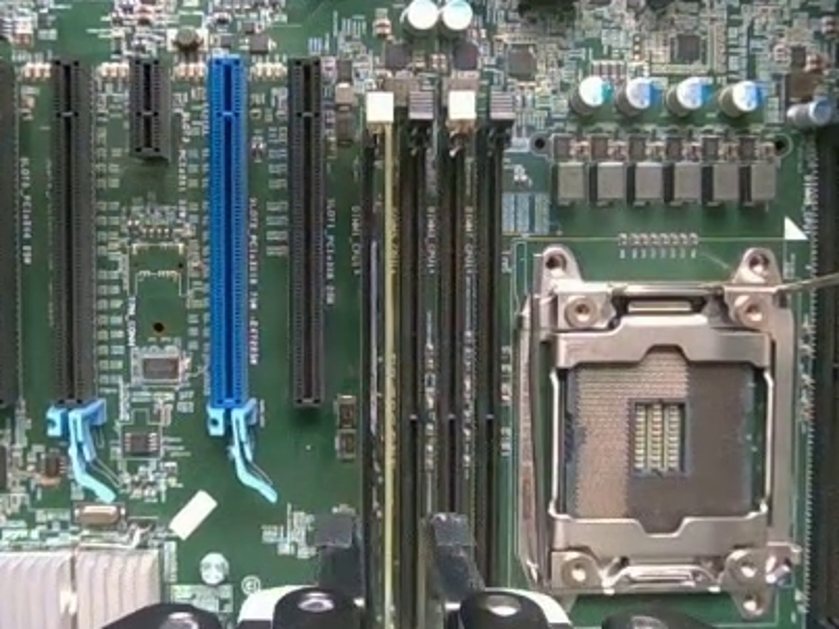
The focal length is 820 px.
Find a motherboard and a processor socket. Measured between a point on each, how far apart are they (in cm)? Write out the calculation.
Motherboard: at (365, 215), depth ≈ 22.0 cm
Processor socket: at (656, 386), depth ≈ 22.1 cm
Difference across the image ≈ 9.1 cm
Depth difference = 22.1 − 22.0 = 0.1 cm
Straight-line distance = √(difference across the image² + depth difference²) = √(9.1² + 0.1²) = 9.1 cm
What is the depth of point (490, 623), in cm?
10.2
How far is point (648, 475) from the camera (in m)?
0.222
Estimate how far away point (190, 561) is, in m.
0.223
